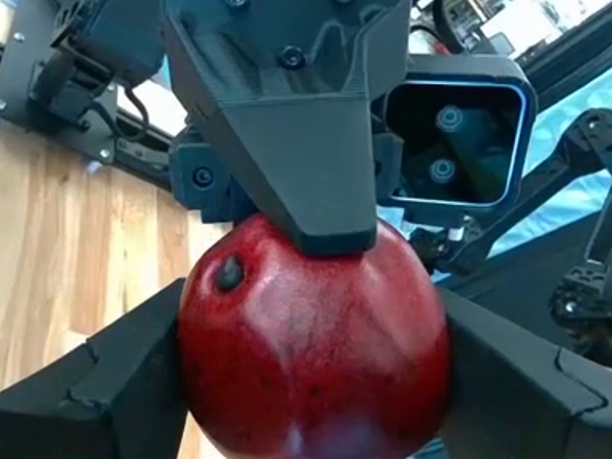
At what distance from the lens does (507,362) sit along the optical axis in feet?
0.243

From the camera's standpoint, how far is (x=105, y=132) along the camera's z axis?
20.80 inches

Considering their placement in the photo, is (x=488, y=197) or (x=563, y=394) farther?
(x=488, y=197)

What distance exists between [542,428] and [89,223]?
1.574ft

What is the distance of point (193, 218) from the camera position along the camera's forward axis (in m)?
0.606

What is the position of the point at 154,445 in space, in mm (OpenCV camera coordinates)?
(-24, 34, 79)

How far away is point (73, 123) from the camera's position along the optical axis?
1.633 ft

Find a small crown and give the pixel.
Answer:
(229,273)

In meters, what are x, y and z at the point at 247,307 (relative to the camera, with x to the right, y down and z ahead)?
(-0.009, 0.012, 0.078)

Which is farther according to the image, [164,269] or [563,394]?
[164,269]

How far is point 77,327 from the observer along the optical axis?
41.5 cm

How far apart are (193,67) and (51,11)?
0.555 m

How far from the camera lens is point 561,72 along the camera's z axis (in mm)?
562

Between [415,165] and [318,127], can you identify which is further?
[415,165]

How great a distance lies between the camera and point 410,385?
0.264ft

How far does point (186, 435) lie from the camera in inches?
17.58

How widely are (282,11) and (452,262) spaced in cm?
78.0

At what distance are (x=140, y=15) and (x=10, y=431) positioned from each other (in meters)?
0.443
